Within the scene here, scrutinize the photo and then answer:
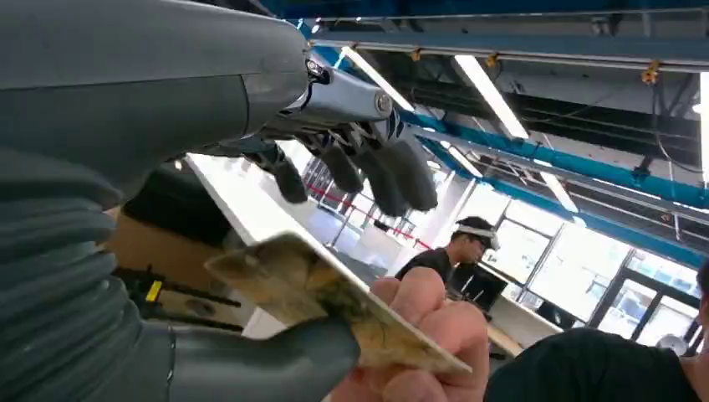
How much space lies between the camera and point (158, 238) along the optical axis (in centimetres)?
74.5

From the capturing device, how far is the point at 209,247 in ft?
2.59

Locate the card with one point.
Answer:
[334,296]

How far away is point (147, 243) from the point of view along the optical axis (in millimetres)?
738
